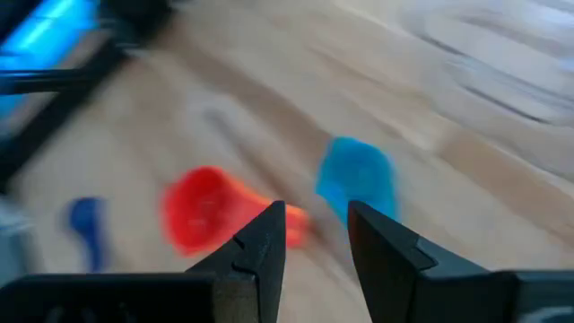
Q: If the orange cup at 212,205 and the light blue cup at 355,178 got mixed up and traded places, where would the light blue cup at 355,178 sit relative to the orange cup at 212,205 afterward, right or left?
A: Left
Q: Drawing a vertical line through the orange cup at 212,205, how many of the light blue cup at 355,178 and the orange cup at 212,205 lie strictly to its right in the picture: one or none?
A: One
